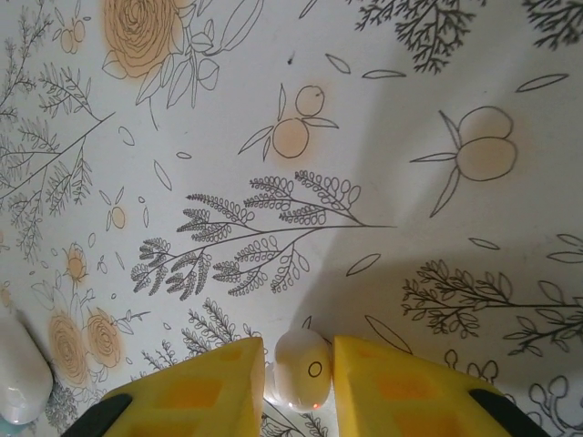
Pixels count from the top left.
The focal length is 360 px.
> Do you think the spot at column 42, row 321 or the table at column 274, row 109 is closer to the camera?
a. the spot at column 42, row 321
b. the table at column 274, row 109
b.
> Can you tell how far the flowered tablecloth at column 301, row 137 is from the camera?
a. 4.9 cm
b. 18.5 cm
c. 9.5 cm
c.
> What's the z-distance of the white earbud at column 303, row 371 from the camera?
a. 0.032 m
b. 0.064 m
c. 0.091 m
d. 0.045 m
c.
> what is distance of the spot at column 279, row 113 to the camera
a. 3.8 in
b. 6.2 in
a.
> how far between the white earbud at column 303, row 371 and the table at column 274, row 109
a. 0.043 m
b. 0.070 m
b.
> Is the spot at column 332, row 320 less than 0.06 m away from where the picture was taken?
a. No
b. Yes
a.
